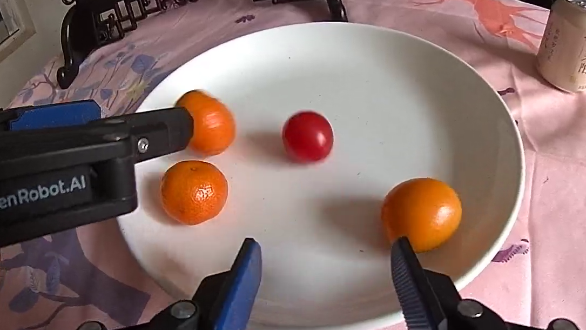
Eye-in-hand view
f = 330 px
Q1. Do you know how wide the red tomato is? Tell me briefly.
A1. Close to 3.0 cm.

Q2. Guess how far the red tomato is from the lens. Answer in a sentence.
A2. The camera is 19.6 cm from the red tomato.

